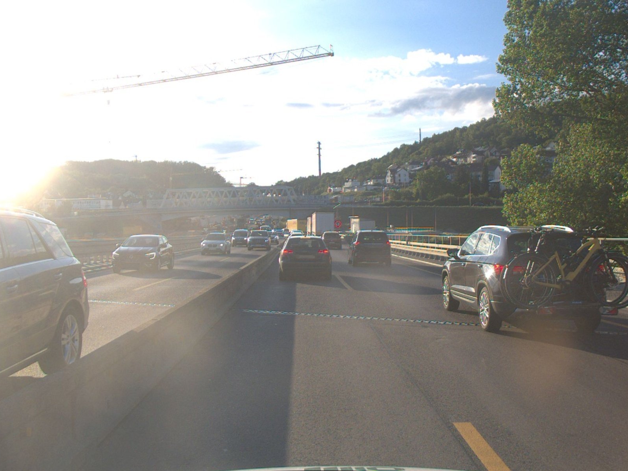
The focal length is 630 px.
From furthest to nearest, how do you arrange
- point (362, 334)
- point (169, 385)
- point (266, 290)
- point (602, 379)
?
point (266, 290), point (362, 334), point (602, 379), point (169, 385)

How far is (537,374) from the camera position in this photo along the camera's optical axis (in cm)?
699

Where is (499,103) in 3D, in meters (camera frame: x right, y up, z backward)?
(11.92, 8.05, -40.49)

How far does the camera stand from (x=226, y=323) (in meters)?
10.9

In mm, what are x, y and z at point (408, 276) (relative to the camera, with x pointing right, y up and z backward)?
(3307, -1368, -22190)

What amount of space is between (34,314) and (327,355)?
137 inches

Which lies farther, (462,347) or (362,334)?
(362,334)

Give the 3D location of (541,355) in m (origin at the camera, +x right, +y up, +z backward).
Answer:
(2.86, -1.44, -7.94)

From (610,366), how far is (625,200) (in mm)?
33255

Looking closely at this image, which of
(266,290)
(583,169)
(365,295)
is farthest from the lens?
(583,169)

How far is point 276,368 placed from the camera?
23.8ft

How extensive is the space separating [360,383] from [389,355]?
62.3 inches

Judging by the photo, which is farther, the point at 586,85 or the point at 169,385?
the point at 586,85

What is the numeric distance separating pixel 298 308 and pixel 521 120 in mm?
32074

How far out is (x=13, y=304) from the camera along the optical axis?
18.0 feet

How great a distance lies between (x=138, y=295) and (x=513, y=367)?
36.3ft

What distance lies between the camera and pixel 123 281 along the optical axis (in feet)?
68.1

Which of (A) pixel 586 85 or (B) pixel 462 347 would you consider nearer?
(B) pixel 462 347

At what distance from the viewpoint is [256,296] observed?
15.5 meters

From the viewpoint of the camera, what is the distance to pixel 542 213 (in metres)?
42.0

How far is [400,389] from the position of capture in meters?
6.28

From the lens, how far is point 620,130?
3557cm

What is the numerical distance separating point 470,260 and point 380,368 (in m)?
4.52
